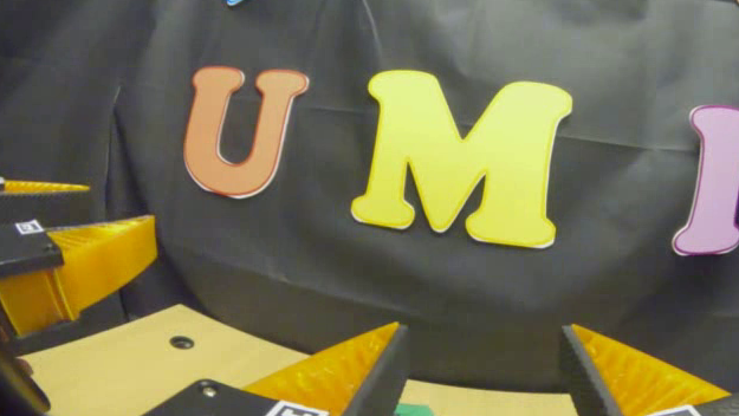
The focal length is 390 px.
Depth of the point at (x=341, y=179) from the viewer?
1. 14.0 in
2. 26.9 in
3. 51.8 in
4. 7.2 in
2
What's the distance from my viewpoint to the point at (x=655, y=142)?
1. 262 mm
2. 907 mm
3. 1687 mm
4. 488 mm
4
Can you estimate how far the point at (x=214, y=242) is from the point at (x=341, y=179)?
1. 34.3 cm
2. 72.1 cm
1
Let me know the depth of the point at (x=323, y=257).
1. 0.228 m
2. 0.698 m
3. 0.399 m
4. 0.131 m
2
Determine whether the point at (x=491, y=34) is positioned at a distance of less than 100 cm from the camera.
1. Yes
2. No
1
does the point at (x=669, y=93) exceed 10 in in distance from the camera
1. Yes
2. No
1
